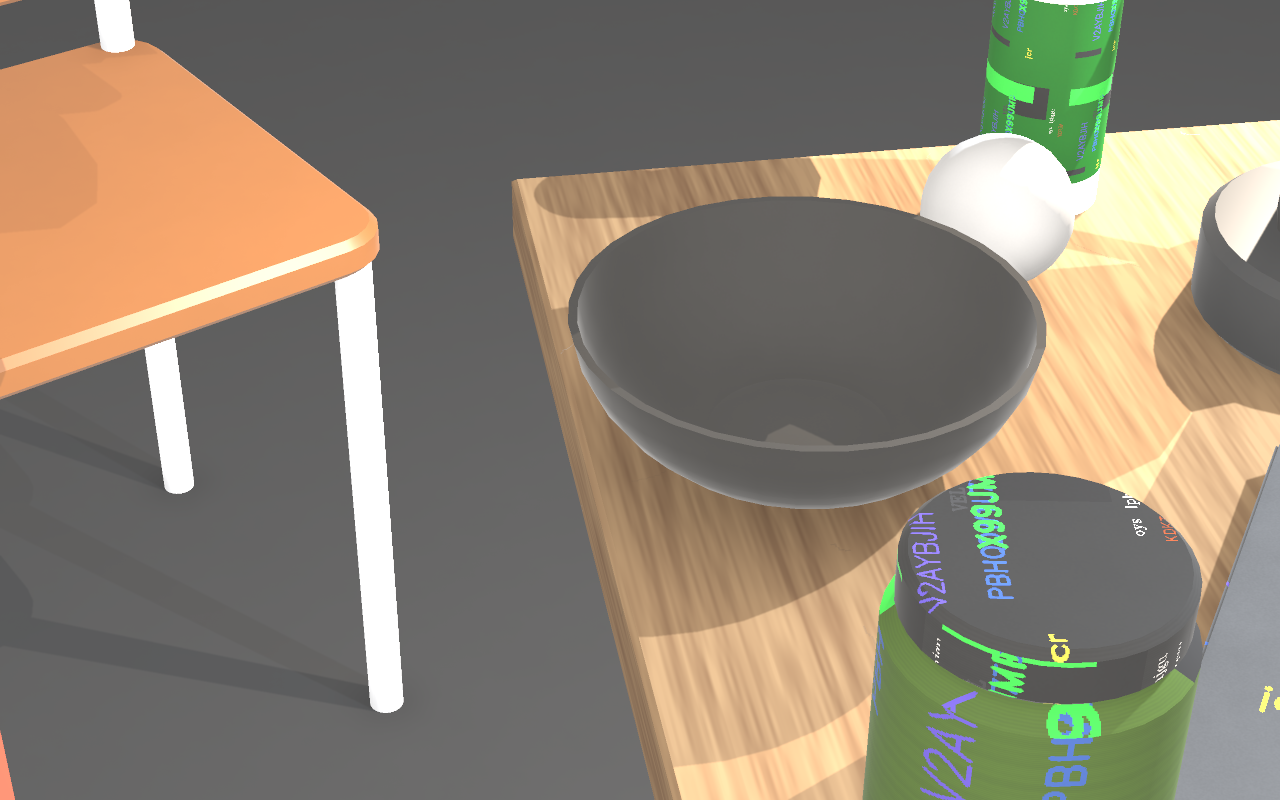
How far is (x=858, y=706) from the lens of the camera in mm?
628

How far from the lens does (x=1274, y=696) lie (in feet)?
2.017

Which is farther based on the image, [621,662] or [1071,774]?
[621,662]

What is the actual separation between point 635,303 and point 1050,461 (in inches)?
5.90

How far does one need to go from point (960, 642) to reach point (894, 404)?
0.993 feet

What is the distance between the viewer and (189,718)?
183.0cm

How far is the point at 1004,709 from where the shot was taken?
0.451 meters

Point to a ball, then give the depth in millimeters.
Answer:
(1004, 199), 781 millimeters

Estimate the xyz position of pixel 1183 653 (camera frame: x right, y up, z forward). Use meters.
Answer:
(0.114, -0.053, 0.457)

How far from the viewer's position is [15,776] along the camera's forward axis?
177.2 cm

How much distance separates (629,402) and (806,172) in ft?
0.836

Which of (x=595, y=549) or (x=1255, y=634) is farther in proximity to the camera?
(x=595, y=549)

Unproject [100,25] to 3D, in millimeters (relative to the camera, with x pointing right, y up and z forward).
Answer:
(-448, 311, 1817)

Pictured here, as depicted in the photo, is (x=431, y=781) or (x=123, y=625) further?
(x=123, y=625)

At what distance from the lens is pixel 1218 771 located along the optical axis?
590 millimetres

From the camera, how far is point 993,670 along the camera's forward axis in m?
0.446

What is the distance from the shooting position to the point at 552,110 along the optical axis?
2.753 metres

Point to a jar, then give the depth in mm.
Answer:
(1034, 647), 441 mm

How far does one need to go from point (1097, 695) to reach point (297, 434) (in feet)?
5.829
